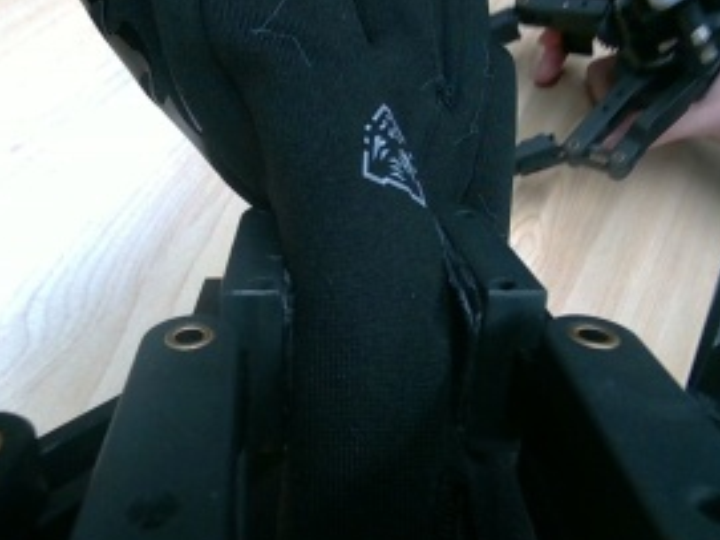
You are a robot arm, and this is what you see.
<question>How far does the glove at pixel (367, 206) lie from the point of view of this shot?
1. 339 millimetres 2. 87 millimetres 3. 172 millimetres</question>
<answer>2. 87 millimetres</answer>
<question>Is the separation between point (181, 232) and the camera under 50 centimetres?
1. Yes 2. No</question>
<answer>1. Yes</answer>
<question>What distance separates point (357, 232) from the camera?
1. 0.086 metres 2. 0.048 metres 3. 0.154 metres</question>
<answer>1. 0.086 metres</answer>
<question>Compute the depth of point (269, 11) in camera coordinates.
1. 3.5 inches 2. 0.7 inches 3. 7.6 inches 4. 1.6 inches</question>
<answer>1. 3.5 inches</answer>
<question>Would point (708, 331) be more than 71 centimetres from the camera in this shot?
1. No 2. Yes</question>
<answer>1. No</answer>
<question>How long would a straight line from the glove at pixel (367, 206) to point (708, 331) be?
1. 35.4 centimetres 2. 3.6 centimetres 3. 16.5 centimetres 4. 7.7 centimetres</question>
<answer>1. 35.4 centimetres</answer>
